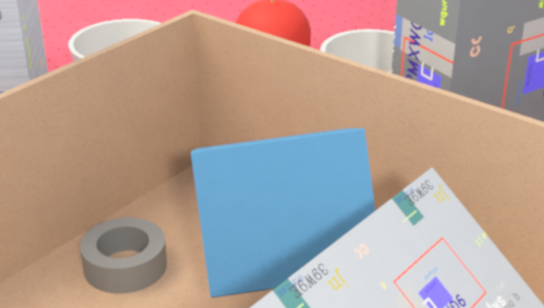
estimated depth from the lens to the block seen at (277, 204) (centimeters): 44
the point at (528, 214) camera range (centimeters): 49
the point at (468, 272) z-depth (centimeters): 40
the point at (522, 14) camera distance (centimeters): 53
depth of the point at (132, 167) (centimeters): 60
